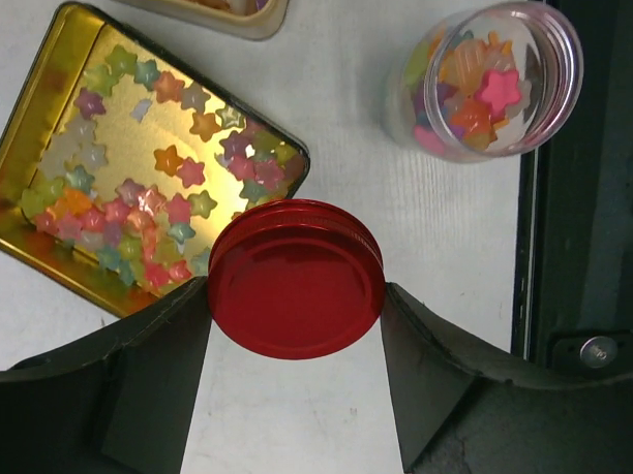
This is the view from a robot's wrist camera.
the surface at (x=431, y=250) distance to camera: 32.2 cm.
proximity winner the surface at (x=262, y=421) vs the surface at (x=336, y=262): The surface at (x=336, y=262).
nearest pick (the surface at (x=230, y=269), the surface at (x=233, y=200)): The surface at (x=230, y=269).
the surface at (x=402, y=215) distance from viewpoint: 31.5 cm.
